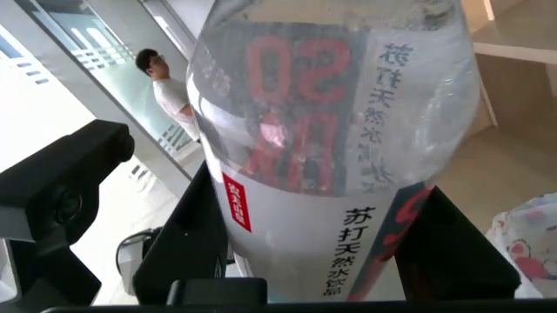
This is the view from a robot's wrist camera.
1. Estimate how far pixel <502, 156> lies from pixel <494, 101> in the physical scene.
14.0 cm
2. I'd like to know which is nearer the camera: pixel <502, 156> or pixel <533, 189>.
Pixel <533, 189>
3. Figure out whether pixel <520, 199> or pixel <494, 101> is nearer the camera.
Pixel <520, 199>
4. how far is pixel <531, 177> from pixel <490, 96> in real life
21.0 cm
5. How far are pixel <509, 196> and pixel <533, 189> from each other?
4.4 cm
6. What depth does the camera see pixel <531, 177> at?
61.6 cm
